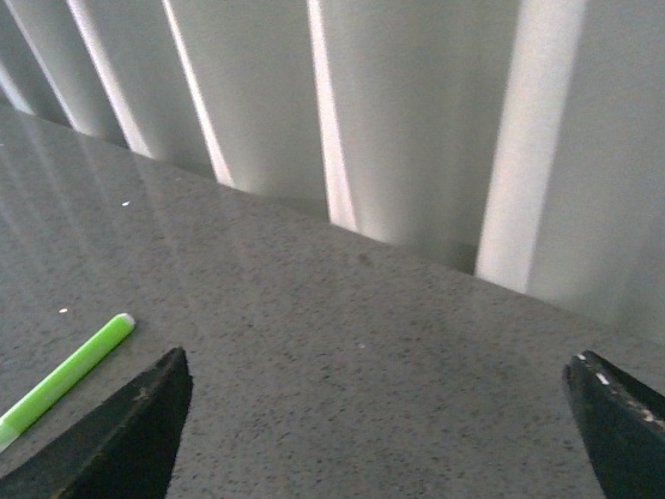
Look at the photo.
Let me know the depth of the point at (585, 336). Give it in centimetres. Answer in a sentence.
The camera sees the point at (585, 336) at a depth of 30.9 cm.

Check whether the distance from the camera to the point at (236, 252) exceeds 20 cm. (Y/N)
Y

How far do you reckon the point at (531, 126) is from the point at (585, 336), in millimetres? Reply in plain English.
Straight-line distance, the point at (531, 126) to the point at (585, 336): 144 mm.

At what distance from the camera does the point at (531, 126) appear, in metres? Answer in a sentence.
From the lens, the point at (531, 126) is about 0.261 m away.

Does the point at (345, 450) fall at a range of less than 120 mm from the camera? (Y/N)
N

